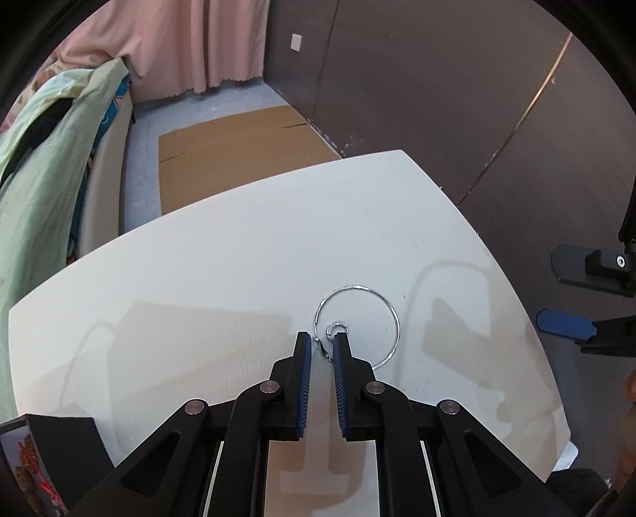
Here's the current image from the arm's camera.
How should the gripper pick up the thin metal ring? Pinch the wire gently
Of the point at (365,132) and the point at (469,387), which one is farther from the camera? the point at (365,132)
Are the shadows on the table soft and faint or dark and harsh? Soft and faint
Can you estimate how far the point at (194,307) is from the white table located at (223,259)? 35 mm
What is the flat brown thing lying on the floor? It looks like a flat piece of cardboard.
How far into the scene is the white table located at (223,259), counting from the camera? 141 mm
